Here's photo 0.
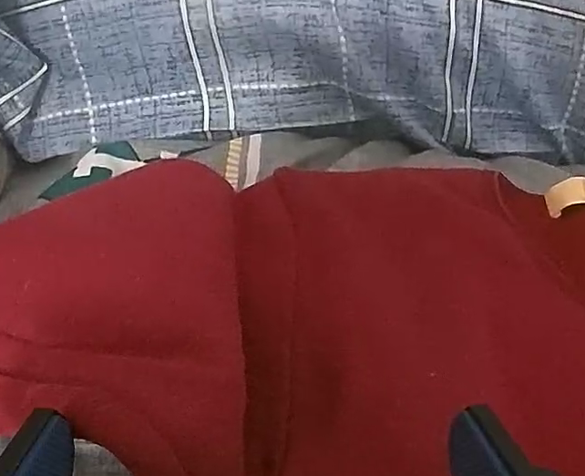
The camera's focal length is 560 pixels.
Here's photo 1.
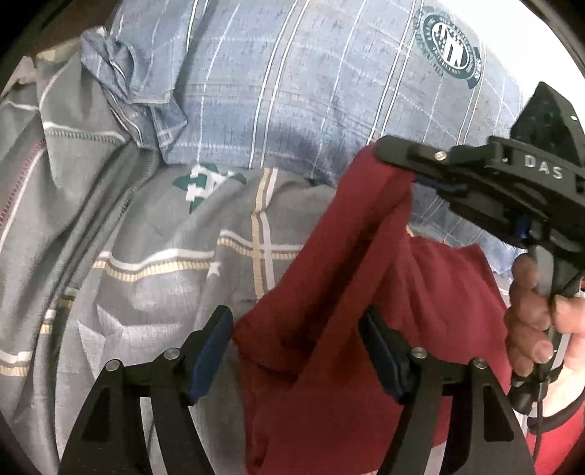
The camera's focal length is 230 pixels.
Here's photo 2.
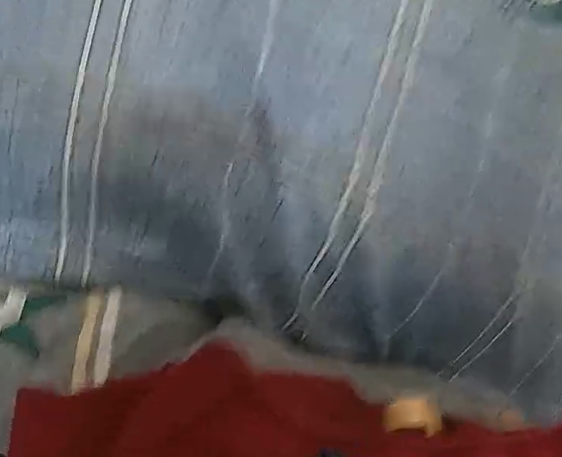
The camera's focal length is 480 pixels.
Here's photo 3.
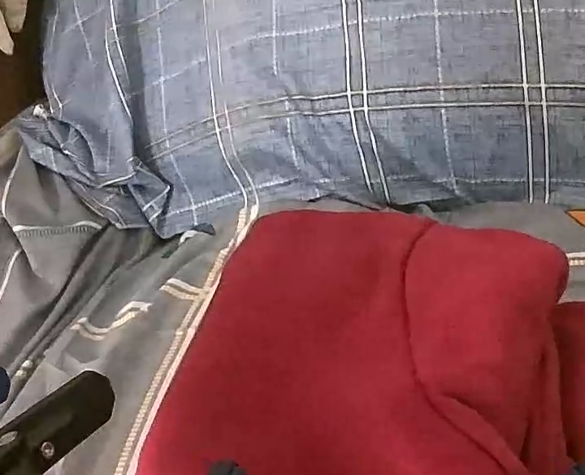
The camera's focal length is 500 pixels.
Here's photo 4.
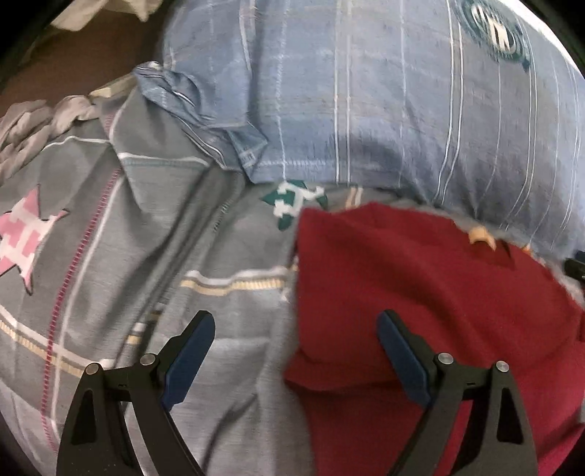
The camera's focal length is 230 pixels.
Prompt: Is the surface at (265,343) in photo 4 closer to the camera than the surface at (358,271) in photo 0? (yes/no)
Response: Yes

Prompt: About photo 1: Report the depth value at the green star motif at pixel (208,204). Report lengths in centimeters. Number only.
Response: 19.1

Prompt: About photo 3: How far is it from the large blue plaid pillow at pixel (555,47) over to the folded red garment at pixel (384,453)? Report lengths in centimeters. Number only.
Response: 36.3

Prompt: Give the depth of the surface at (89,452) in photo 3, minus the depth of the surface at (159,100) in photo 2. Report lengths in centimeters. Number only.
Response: 7.2

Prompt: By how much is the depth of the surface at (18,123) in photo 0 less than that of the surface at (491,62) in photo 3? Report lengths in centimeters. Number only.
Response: 8.6

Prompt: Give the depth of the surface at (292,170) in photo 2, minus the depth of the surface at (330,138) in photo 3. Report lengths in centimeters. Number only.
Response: -21.4

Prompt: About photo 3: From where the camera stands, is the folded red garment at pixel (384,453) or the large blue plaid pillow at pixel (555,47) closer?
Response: folded red garment

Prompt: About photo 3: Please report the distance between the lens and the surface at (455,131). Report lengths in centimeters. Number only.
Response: 41.3

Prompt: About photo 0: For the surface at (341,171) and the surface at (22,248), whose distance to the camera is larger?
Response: surface at (341,171)

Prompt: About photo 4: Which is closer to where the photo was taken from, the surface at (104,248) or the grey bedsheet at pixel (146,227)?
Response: surface at (104,248)

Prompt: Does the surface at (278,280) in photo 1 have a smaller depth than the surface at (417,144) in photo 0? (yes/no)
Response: Yes

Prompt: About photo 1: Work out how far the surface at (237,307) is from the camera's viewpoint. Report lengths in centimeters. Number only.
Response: 14.9

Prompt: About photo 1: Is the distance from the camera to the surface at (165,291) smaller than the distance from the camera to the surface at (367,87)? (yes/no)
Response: Yes

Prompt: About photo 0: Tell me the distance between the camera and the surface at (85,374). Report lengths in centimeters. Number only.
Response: 13.7

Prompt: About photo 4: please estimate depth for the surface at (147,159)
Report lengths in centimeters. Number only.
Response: 17.1

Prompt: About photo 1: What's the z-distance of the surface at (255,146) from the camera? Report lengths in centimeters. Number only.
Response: 26.2

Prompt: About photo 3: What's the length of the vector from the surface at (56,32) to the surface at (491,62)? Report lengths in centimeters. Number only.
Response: 54.8

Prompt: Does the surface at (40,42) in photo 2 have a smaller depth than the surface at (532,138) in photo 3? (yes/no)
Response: Yes

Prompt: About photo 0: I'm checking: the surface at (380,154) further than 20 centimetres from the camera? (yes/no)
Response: Yes

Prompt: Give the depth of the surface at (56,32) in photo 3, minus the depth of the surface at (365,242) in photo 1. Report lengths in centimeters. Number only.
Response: 47.3

